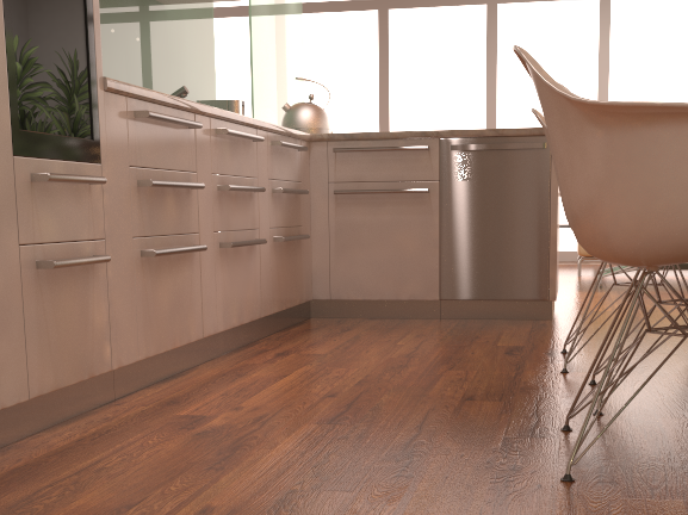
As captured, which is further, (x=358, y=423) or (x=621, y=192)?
(x=358, y=423)

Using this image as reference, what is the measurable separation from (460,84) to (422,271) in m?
5.34

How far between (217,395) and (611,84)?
25.0 ft

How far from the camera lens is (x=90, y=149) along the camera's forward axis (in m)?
2.87

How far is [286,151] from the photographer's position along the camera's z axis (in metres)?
4.82

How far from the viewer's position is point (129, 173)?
312 cm

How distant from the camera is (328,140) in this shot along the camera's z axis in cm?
520

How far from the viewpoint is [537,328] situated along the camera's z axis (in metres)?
4.67

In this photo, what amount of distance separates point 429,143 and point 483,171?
0.95 ft

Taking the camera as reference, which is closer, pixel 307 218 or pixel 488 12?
pixel 307 218

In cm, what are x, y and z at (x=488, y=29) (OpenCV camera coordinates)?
(134, -209, 1006)

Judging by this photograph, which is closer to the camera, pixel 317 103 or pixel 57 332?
pixel 57 332

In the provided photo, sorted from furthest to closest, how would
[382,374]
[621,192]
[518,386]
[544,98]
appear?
[382,374]
[518,386]
[544,98]
[621,192]

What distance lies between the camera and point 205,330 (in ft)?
12.2

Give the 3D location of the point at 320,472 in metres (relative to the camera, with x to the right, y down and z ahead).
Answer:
(-0.05, 0.44, 2.12)

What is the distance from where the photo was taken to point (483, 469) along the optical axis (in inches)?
83.8

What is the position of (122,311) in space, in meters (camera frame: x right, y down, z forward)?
(-0.64, 0.16, 3.04)

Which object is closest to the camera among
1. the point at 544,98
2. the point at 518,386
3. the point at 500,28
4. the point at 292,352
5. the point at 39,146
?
the point at 544,98

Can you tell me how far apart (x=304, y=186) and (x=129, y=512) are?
3.38 meters

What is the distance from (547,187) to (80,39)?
8.90 feet

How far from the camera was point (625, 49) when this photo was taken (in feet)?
32.2

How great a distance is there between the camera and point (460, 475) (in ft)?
6.83

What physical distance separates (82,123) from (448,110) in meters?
7.59
